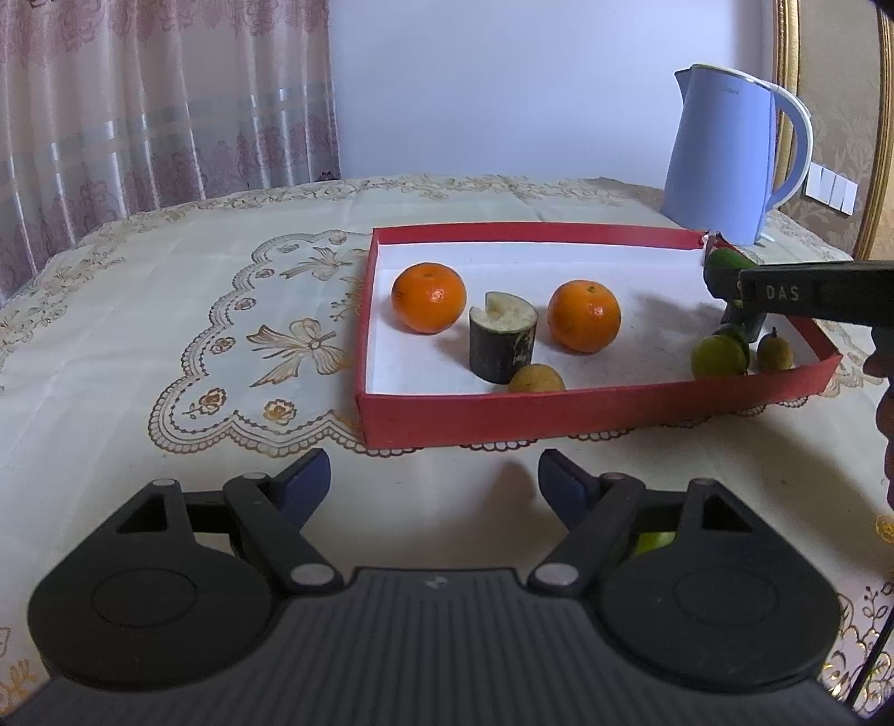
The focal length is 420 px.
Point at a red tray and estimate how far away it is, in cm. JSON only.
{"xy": [559, 416], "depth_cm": 17.3}
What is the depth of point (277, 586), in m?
0.060
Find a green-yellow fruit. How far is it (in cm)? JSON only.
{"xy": [719, 355], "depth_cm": 19.1}
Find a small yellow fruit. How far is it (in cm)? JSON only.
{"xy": [537, 380], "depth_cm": 18.1}
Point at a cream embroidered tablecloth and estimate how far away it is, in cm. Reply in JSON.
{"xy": [196, 313], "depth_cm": 27.6}
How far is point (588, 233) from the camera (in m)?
0.319
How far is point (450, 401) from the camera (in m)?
0.161
